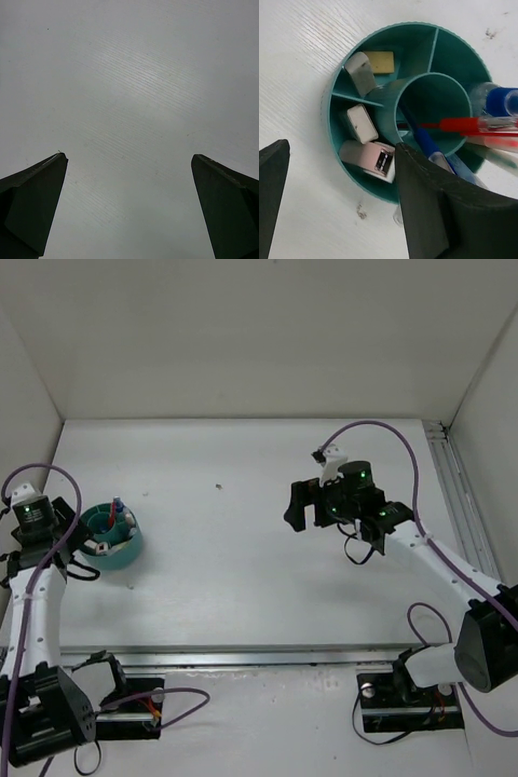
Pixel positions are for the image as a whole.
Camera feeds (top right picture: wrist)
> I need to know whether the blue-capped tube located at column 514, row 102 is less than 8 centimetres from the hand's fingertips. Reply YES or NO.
NO
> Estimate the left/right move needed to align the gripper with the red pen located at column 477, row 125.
9.2 centimetres right
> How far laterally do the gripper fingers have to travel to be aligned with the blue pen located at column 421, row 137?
5.8 centimetres right
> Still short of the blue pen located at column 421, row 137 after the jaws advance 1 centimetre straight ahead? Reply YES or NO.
YES
